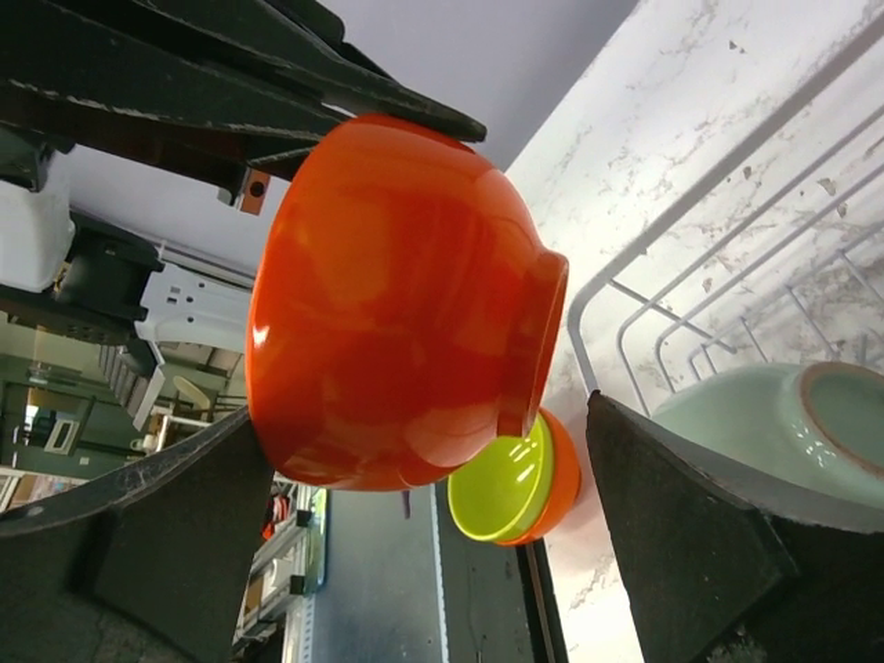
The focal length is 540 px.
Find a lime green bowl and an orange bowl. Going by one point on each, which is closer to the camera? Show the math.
Lime green bowl: at (499, 493), depth ≈ 43.4 cm
Orange bowl: at (409, 290), depth ≈ 11.2 cm
Depths: 11.2 < 43.4
Closer: orange bowl
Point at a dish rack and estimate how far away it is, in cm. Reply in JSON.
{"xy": [793, 293], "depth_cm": 32.9}
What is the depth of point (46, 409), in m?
4.425
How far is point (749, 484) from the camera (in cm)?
8.4
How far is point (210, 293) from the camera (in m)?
0.489
